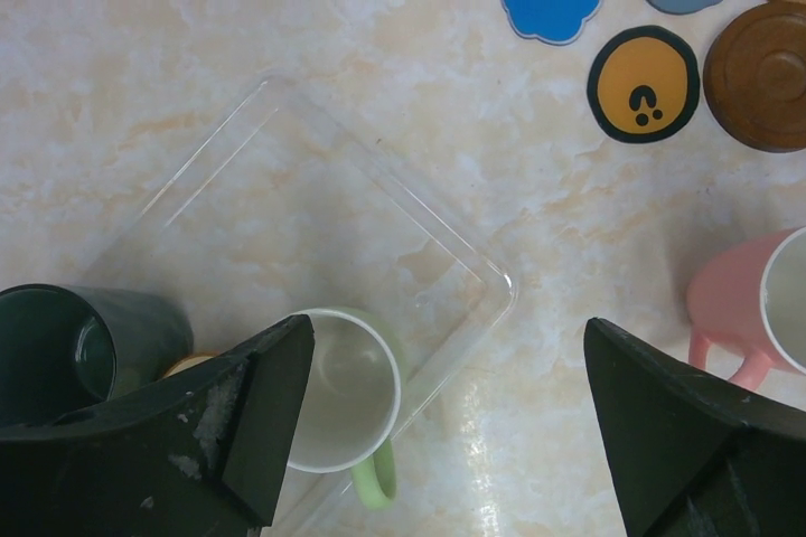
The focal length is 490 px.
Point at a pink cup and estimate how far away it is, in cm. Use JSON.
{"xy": [780, 307], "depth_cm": 31.8}
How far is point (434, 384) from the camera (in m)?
0.34
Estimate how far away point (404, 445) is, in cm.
34.0
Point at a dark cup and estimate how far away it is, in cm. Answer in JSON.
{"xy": [65, 346], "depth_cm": 32.6}
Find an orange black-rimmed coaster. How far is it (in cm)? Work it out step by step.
Position in the image: (645, 73)
Edges: (588, 94), (699, 75)
Size in pixels = √((699 − 588)² + (94 − 75)²) = 113 px
True size ≈ 8.4 cm
Distance from the camera = focal length × true size ÷ size in pixels = 490 × 8.4 ÷ 113 = 36.4 cm
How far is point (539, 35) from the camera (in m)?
0.36
